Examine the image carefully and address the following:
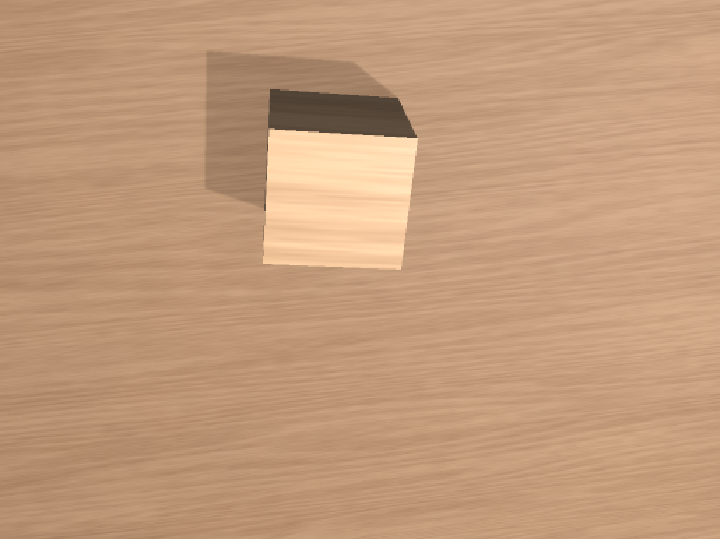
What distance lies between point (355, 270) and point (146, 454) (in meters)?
0.14

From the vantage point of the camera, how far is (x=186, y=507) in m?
0.42

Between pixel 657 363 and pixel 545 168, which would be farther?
pixel 657 363

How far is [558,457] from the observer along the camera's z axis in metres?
0.43

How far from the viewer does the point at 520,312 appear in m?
0.39

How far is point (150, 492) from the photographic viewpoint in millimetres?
415

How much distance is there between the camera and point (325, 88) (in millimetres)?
330

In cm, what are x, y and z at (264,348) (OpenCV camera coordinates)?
(-4.3, 3.6, 38.3)

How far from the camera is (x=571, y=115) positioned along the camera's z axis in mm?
344

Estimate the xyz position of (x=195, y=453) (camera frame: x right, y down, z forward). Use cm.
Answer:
(-8.0, 8.9, 40.6)

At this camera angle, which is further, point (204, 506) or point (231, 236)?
point (204, 506)

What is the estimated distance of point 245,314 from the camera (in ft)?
1.23

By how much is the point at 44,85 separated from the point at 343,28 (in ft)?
0.38

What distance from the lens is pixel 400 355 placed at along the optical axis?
391 mm

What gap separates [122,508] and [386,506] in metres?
0.13
